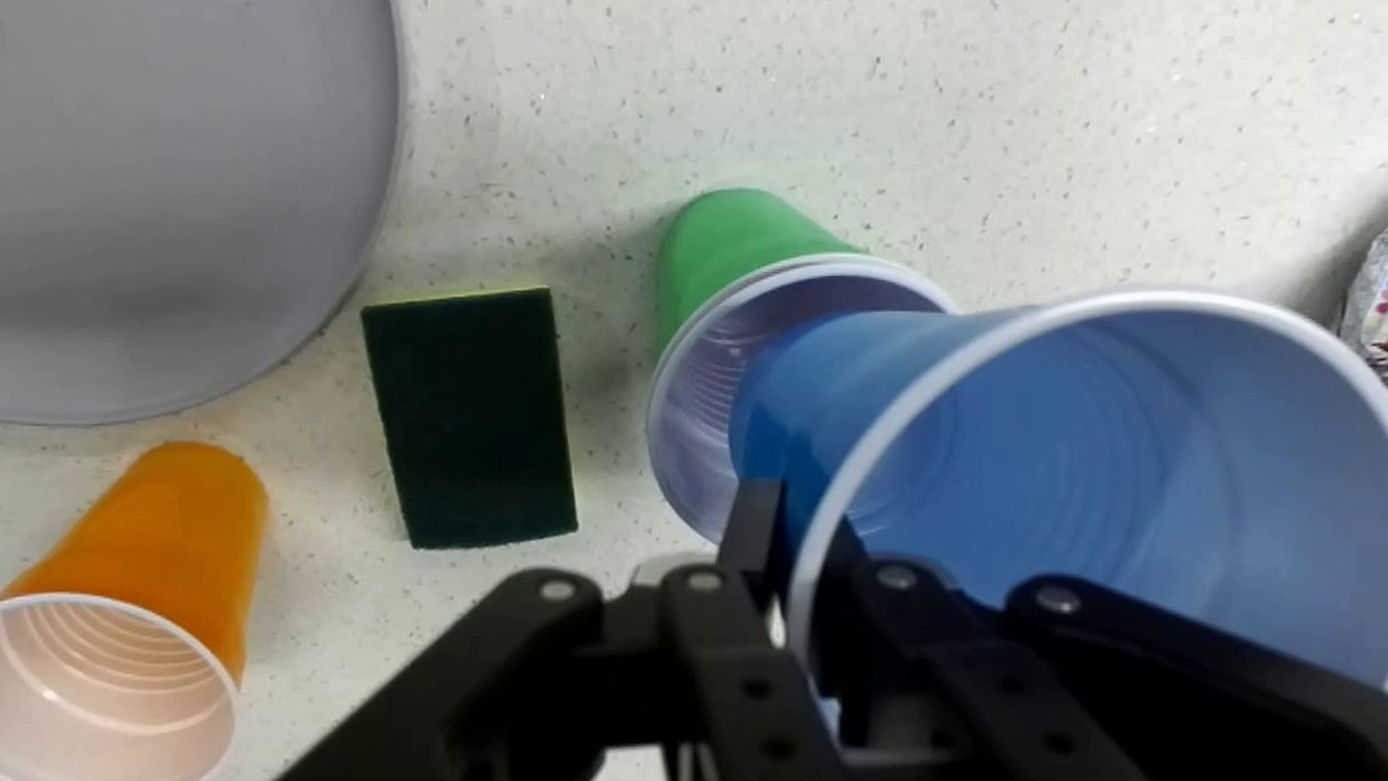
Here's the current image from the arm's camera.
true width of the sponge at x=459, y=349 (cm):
6.9
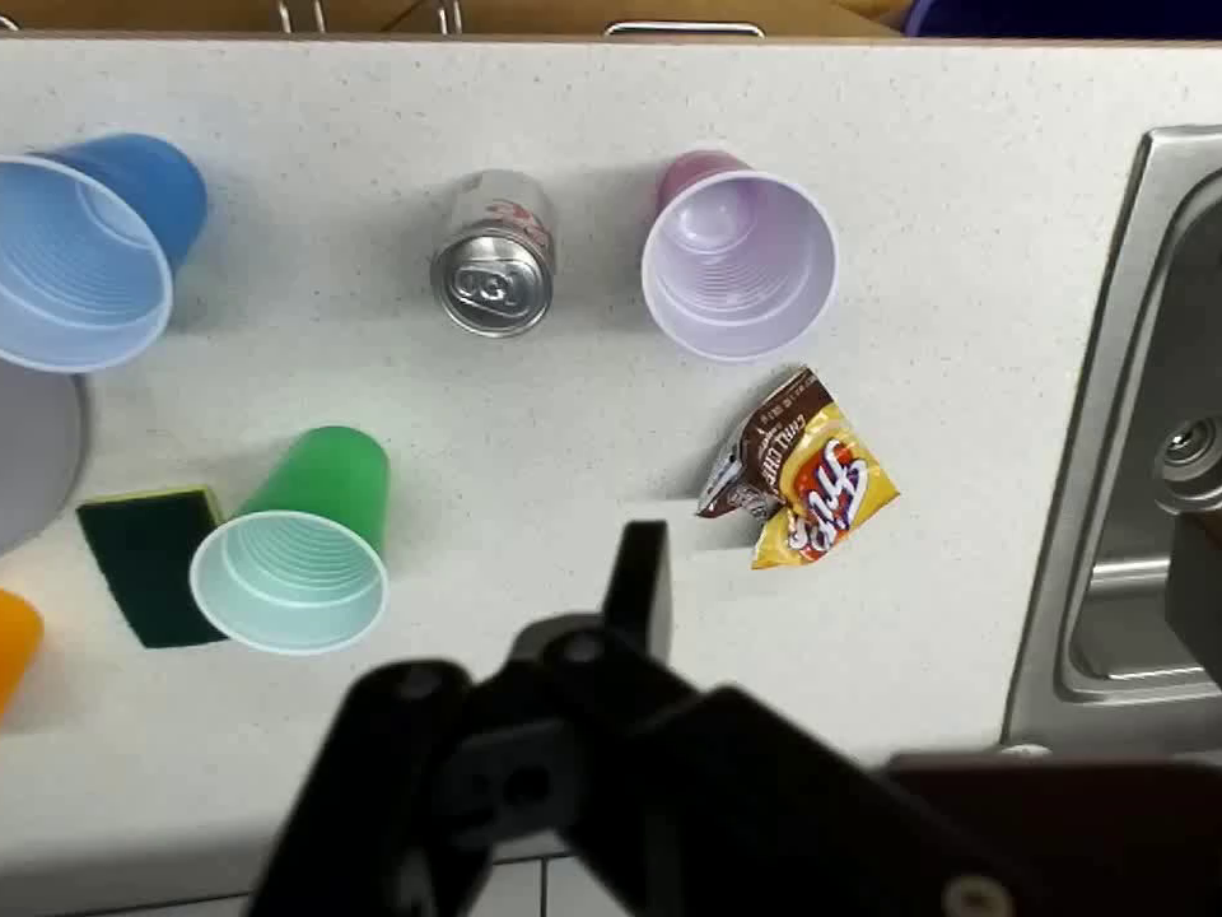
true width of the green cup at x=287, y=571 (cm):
12.5
